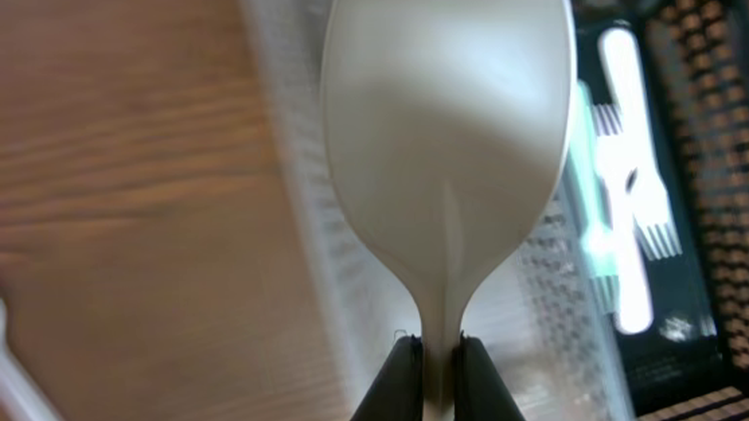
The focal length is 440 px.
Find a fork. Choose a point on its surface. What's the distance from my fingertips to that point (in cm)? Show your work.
Where the fingertips would meet: at (429, 361), depth: about 9.5 cm
Fork: at (613, 158), depth: about 30.2 cm
Ahead = object depth - fingertip depth = 30.2 - 9.5 = 20.7 cm
Right of the fingertips: about 12.5 cm
Down from the fingertips: about -6.7 cm
Distance = sqrt(ahead^2 + right^2 + down^2) = sqrt(20.7^2 + 12.5^2 + (-6.7)^2) = 25.1 cm
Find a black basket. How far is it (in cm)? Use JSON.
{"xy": [742, 385], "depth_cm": 29.3}
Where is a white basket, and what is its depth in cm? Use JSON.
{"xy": [535, 322], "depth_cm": 30.0}
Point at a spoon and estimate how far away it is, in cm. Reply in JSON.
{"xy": [31, 401], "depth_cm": 27.1}
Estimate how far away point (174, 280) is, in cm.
28.0
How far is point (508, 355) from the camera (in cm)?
29.9
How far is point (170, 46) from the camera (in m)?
0.281
